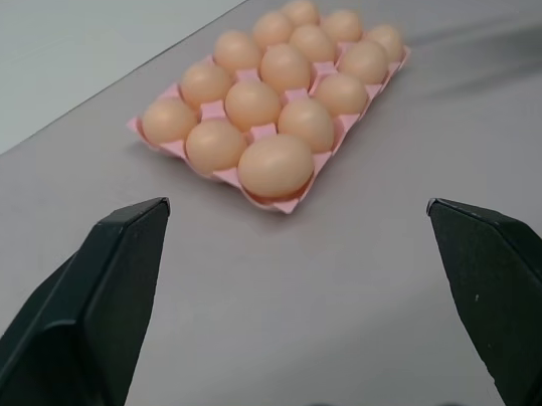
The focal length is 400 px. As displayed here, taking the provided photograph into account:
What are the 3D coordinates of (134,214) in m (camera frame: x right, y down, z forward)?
(-0.029, 0.002, 0.082)

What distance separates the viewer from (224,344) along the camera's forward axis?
21.2cm

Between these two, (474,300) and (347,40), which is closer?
(474,300)

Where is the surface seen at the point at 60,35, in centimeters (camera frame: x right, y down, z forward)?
(-21.6, -17.2, 39.2)

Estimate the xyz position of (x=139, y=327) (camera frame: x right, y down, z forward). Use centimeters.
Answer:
(-2.6, 2.5, 7.8)

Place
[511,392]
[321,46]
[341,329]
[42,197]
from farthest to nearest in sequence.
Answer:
[321,46] → [42,197] → [341,329] → [511,392]

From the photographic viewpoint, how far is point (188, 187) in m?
0.28

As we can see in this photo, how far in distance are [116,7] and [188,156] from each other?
28.6 centimetres

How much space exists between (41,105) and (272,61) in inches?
7.80

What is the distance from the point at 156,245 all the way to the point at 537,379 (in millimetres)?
77

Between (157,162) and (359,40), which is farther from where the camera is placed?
(359,40)

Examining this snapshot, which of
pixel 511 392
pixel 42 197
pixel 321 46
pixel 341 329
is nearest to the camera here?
pixel 511 392

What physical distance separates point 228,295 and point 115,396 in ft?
0.53

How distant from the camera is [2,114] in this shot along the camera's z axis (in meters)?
0.32

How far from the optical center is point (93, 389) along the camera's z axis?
0.07m

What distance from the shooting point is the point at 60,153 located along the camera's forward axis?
0.29 metres

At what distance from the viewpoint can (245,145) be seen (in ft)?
0.88

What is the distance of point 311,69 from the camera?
12.46 inches

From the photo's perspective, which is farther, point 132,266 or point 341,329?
point 341,329

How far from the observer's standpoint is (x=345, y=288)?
235 millimetres

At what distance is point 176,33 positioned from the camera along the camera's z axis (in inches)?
15.83

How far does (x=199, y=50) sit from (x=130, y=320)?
360 mm
